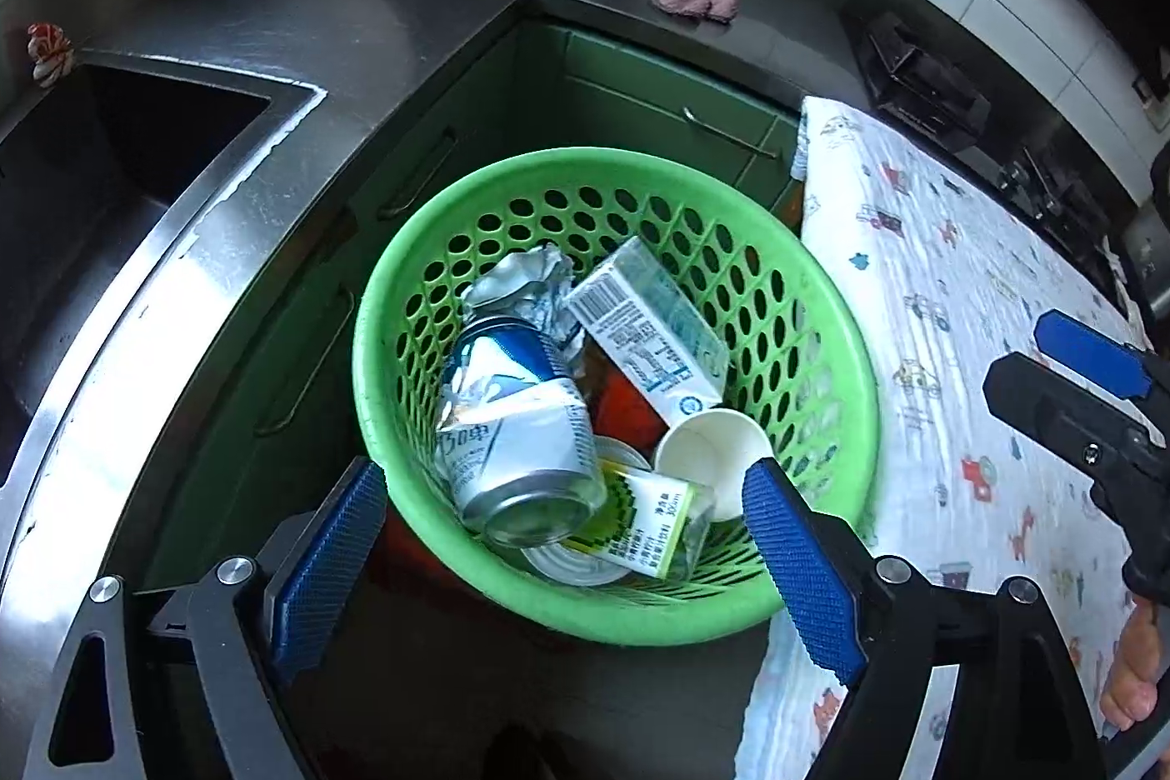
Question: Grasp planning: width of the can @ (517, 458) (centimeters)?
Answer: 7.3 centimeters

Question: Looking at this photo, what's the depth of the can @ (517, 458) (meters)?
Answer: 0.210 meters

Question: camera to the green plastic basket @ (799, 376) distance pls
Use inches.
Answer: 11.7 inches

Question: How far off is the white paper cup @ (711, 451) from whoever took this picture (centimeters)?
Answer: 29.4 centimeters

